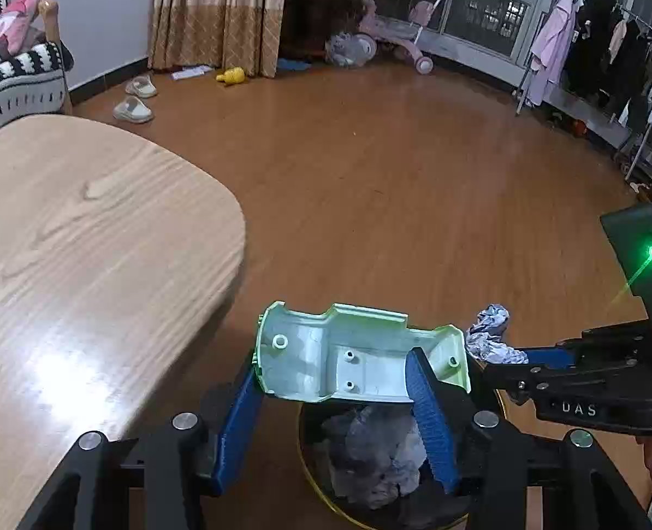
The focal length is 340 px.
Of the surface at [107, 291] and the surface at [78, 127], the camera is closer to the surface at [107, 291].
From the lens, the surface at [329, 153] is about 1113 mm away.
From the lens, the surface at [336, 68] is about 1872 mm away.
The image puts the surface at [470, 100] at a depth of 1902 mm.
